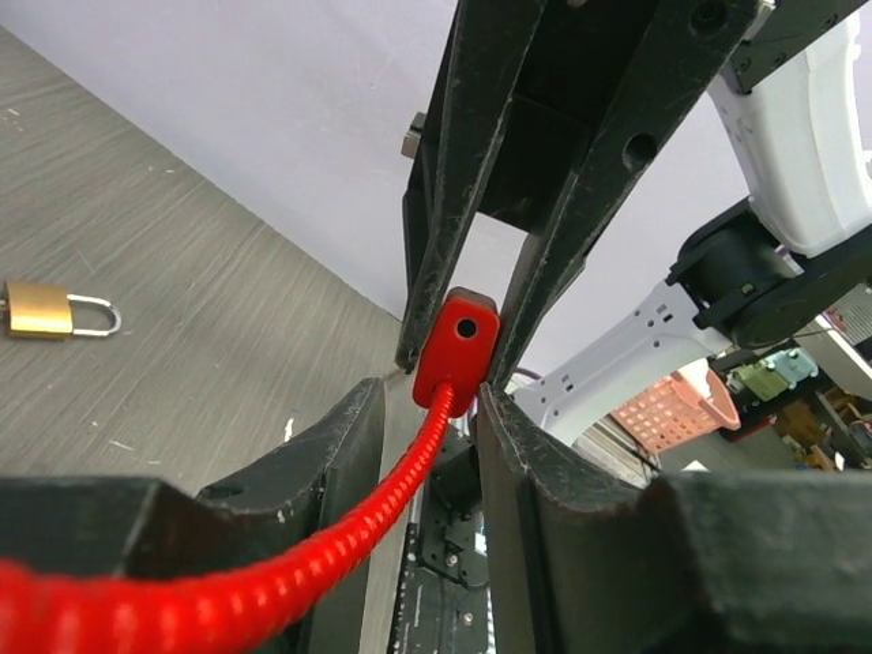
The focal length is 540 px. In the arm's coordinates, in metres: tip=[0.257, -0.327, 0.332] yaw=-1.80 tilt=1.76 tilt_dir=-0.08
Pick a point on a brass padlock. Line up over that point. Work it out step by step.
Brass padlock: at (37, 309)
Where the gripper would land: (428, 389)
Offset right in the image ~ -0.161 m
Offset up in the image ~ 0.224 m
Image right, in the arm's axes = (cos(yaw), sin(yaw)) = (cos(-1.80), sin(-1.80)) = (-0.227, -0.974)
Image up, in the arm's axes = (-sin(yaw), cos(yaw)) = (0.974, -0.227)
Move = offset right * image right + offset up * image up = -0.161 * (-0.227, -0.974) + 0.224 * (0.974, -0.227) = (0.255, 0.106) m
Goal = tip + move = (0.257, -0.327) + (0.255, 0.106) = (0.512, -0.221) m
Length of the move = sqrt(0.255**2 + 0.106**2) = 0.276 m
Lined up before moving (within 0.02 m)? 0.276 >= 0.02, so no
